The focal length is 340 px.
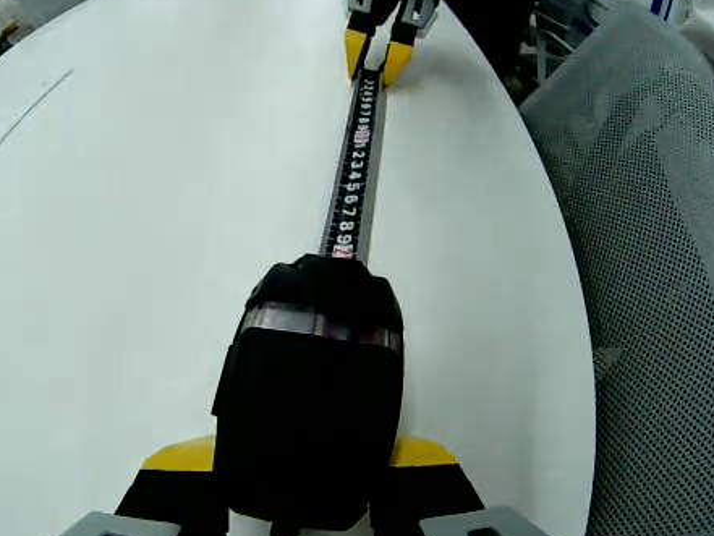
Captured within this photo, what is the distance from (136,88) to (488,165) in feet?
1.149

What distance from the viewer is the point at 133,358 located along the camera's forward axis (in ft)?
0.473

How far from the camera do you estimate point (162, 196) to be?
198 millimetres

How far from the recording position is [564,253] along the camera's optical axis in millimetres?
207

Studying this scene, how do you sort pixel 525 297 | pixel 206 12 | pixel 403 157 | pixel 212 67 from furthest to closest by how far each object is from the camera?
pixel 206 12, pixel 212 67, pixel 403 157, pixel 525 297

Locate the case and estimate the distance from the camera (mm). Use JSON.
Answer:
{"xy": [310, 386], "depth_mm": 75}

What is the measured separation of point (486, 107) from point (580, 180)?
0.111 meters

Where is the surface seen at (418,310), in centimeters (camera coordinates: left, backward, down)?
(-3.2, -17.6, 2.2)

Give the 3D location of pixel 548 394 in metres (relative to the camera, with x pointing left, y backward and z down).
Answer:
(-0.106, -0.158, 0.067)

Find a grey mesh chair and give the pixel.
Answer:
[690,298]

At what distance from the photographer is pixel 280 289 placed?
0.277ft

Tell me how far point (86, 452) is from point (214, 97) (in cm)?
28.8

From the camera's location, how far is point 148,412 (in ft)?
0.435

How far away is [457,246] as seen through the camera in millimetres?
199

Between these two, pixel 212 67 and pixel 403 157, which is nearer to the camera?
pixel 403 157

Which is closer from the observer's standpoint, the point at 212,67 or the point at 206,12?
the point at 212,67

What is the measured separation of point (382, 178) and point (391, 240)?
49mm

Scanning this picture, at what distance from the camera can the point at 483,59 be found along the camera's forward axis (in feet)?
1.185

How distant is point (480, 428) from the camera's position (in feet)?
0.484
